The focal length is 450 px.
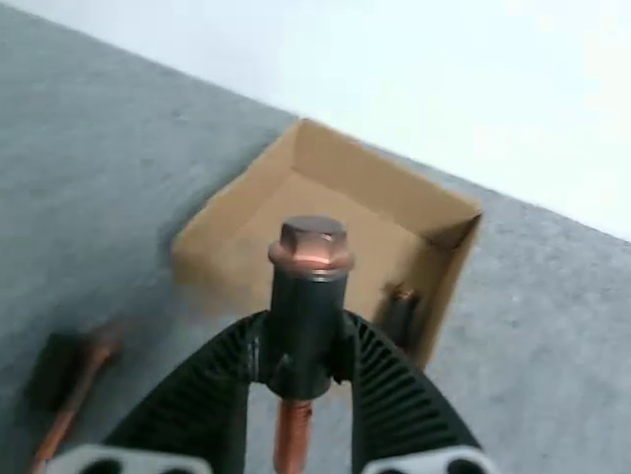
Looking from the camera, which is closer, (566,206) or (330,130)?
(330,130)

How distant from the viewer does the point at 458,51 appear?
1.171 feet

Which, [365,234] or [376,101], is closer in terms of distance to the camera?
[365,234]

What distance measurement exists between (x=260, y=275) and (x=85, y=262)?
108 millimetres

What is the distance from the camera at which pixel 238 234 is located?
1.054 ft

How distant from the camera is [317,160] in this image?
35.8 centimetres

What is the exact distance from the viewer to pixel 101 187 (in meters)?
0.327

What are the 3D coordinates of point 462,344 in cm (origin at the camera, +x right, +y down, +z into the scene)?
(9.9, 7.2, 29.9)

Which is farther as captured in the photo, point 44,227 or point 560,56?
point 560,56

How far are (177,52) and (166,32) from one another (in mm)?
19

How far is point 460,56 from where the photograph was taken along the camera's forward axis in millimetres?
359

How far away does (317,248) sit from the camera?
10.4cm

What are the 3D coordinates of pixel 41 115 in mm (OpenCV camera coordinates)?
(-218, -97, 363)

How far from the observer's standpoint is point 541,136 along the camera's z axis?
1.248 ft

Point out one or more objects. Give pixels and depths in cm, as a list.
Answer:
- cardboard box [326, 177]: 36.6 cm

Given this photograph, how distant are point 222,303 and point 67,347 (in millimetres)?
81

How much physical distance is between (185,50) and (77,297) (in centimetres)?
25.9

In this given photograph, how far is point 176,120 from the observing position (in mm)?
391
